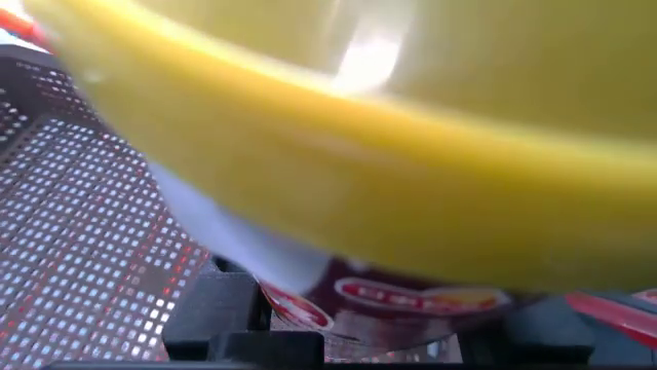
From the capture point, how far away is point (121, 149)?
15.22 inches

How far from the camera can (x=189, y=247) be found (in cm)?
34.3

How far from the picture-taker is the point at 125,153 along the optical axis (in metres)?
0.385

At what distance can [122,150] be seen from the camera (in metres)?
0.387
